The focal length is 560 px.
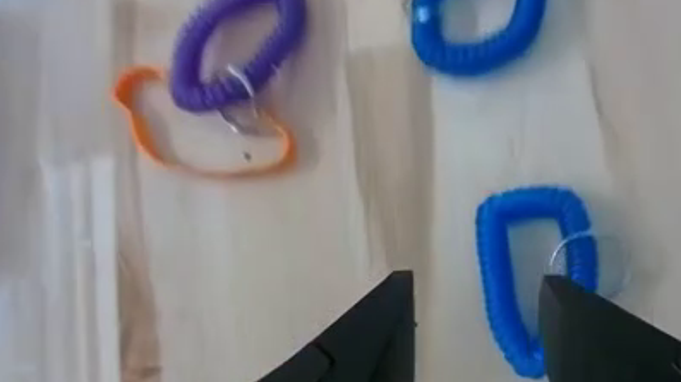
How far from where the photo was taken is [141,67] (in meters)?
0.223

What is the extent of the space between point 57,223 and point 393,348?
186mm

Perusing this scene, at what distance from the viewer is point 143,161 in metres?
0.218

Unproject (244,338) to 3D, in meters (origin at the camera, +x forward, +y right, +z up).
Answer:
(0.192, -0.031, -0.050)

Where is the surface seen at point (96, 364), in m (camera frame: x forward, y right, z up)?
(0.208, -0.085, -0.061)

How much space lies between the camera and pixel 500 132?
17.8 centimetres

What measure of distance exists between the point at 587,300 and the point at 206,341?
0.471ft

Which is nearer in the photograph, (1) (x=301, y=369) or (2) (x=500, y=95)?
(1) (x=301, y=369)

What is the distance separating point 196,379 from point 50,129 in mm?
115

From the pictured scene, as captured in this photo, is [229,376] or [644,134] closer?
[644,134]

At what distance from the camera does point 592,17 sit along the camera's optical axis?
17.5 cm

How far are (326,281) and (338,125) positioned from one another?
0.054m

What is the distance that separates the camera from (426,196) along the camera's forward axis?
18.2 centimetres

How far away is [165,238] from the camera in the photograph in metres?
0.209

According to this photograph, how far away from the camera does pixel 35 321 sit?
21.9 centimetres

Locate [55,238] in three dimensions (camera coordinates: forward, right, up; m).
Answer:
(0.223, -0.105, -0.018)

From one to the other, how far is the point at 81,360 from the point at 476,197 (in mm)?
151

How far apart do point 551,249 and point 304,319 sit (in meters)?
0.084

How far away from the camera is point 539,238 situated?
0.166 metres

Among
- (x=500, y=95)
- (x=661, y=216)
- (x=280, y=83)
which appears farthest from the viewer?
(x=280, y=83)

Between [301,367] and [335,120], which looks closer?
[301,367]

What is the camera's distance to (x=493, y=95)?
18.1cm

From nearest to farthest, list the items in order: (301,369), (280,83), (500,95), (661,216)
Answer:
(301,369)
(661,216)
(500,95)
(280,83)
